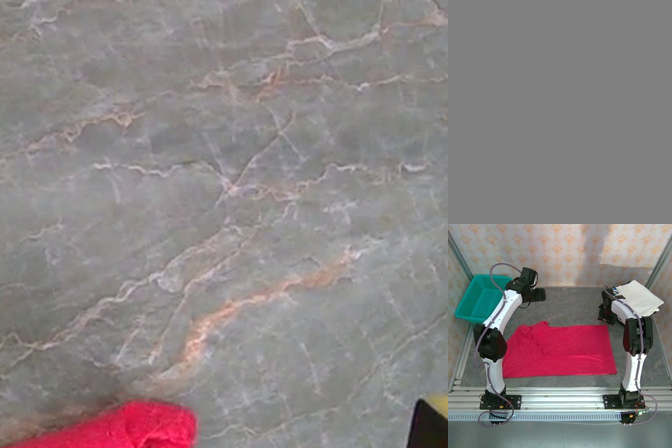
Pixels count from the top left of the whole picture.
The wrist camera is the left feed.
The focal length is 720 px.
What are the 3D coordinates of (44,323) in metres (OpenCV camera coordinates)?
(-0.071, 0.040, 0.280)

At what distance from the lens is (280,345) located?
306mm

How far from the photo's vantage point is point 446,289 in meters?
0.33

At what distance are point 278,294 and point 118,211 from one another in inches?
2.99

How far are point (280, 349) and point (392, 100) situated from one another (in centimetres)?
12.2

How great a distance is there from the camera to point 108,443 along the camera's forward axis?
0.27 m

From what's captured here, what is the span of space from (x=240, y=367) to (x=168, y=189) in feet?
0.26

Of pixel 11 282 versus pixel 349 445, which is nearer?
pixel 11 282

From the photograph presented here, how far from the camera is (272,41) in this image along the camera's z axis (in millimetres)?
316

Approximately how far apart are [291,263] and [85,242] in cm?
8.7

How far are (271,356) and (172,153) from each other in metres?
0.09

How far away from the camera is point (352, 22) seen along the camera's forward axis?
1.074 ft

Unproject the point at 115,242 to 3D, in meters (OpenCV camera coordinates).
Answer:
(-0.045, 0.007, 0.290)

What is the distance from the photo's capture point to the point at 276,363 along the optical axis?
0.30 metres

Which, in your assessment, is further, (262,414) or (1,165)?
(262,414)

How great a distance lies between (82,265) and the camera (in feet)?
0.94

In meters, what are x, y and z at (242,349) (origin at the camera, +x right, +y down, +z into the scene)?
(0.007, 0.051, 0.302)

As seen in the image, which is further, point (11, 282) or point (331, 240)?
point (331, 240)

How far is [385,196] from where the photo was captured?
32.5 centimetres

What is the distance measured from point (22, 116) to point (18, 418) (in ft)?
0.39

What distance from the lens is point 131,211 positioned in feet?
0.96
